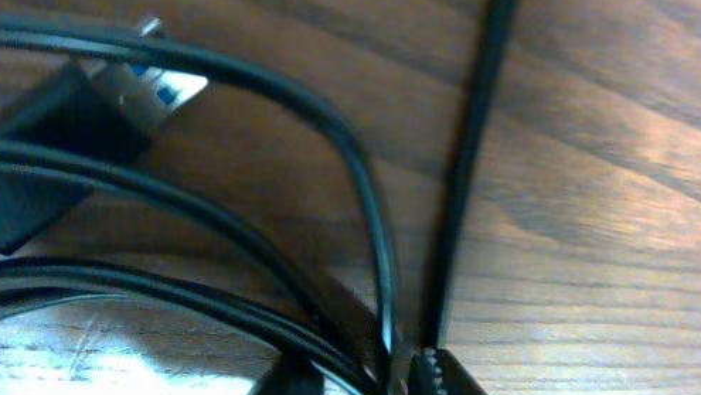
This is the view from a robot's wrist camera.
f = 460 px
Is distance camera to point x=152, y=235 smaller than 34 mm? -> no
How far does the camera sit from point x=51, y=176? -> 67 mm
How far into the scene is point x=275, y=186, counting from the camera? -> 85 mm
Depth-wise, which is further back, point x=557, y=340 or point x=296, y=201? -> point x=557, y=340
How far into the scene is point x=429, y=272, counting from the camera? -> 98 mm
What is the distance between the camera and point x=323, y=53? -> 80 mm
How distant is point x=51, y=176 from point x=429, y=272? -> 70 mm
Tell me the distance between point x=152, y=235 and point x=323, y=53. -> 44 mm
